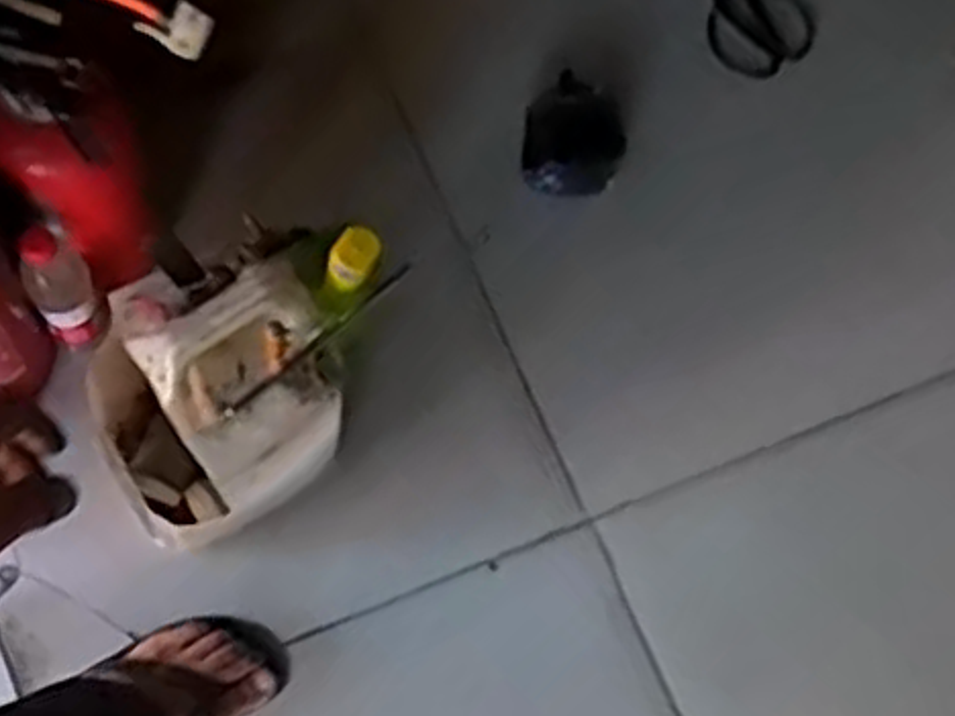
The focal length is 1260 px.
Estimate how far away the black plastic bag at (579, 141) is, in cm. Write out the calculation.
Opposite edges: (568, 68), (568, 198)
True size ≈ 13.8 cm
Apparent size = 198 - 68 = 130 px
Depth = focal length · true size / apparent size = 1260 · 13.8 / 130 = 133.8 cm
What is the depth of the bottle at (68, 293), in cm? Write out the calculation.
Opposite edges: (27, 229), (96, 341)
True size ≈ 12.4 cm
Apparent size = √((96 - 27)² + (341 - 229)²) = 132 px
Depth = focal length · true size / apparent size = 1260 · 12.4 / 132 = 118.4 cm
